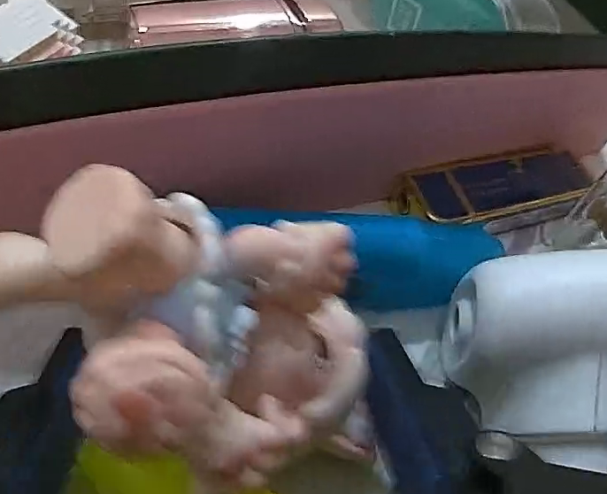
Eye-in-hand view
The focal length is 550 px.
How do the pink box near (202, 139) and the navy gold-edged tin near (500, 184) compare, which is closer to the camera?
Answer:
the pink box
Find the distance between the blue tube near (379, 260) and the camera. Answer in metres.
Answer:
roughly 0.126 metres
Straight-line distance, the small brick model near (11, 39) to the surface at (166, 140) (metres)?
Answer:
roughly 0.062 metres
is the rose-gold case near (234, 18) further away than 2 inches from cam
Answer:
yep
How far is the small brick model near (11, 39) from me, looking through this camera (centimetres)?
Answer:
roughly 12.3 centimetres
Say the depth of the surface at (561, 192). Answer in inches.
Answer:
roughly 6.6 inches
